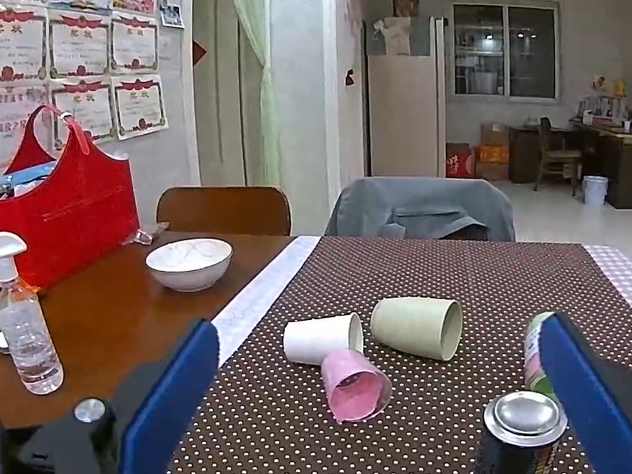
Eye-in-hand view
The pale green cup at [417, 326] is approximately 7.4cm in width.
Of the red bag at [79, 212] and the white bowl, the one farther from the camera is the red bag.
The camera sees the spray bottle at a depth of 39.4cm.
